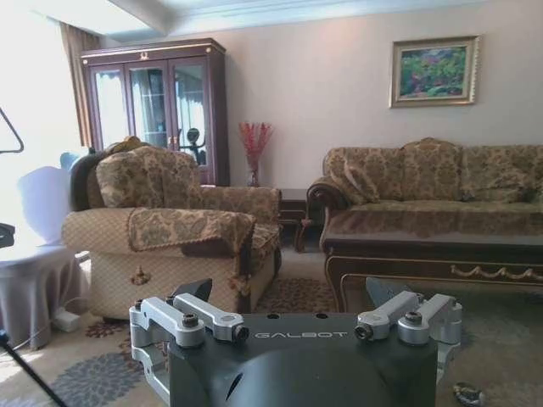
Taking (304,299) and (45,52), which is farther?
(45,52)

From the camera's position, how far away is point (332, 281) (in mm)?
1755

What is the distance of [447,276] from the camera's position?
1.625m

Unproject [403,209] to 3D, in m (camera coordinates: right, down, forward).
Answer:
(1.041, 0.009, 2.656)

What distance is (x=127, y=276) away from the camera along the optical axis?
68.75 inches

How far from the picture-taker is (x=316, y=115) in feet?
11.927

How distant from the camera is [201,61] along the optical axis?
3374 millimetres

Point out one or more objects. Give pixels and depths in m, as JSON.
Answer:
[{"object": "table", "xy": [433, 248], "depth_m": 1.595}]

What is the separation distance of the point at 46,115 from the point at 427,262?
3.721m

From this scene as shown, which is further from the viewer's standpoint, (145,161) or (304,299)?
(304,299)

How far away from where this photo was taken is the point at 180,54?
339.3 centimetres

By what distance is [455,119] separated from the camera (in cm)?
334.6

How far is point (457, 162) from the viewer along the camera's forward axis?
10.336 ft

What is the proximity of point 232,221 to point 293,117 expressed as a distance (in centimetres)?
246.1

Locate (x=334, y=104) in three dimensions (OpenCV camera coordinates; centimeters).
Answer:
(66.5, -110.7, 357.5)

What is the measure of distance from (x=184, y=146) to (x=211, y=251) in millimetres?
2359

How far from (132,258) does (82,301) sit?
0.577m

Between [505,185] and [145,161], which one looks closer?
[145,161]
